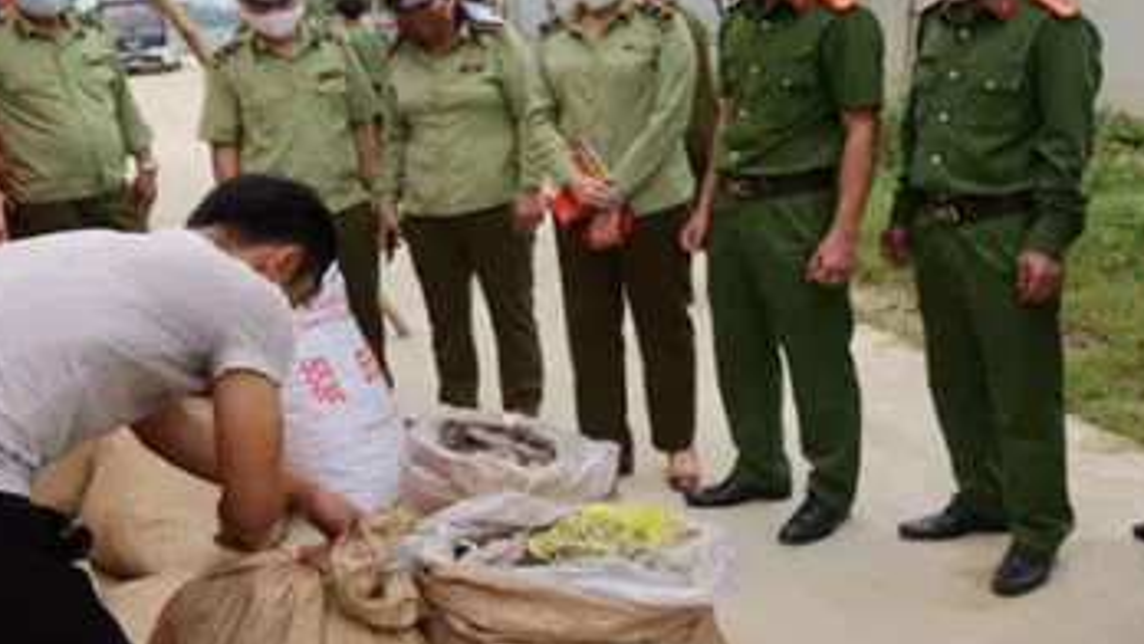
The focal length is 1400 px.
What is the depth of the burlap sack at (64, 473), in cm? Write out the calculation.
Endpoints: (91, 440), (64, 515)
True span ≈ 18.9 cm
Span in the image = sqrt((91 - 64)^2 + (515 - 440)^2) = 80 px
Depth = focal length * true span / span in the image = 1400 * 18.9 / 80 = 330.7 cm
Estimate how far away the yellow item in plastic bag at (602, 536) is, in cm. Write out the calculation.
Endpoints: (526, 539), (680, 529)
True span ≈ 27.0 cm
Span in the image = sqrt((680 - 526)^2 + (539 - 529)^2) = 154 px
Depth = focal length * true span / span in the image = 1400 * 27.0 / 154 = 245.5 cm
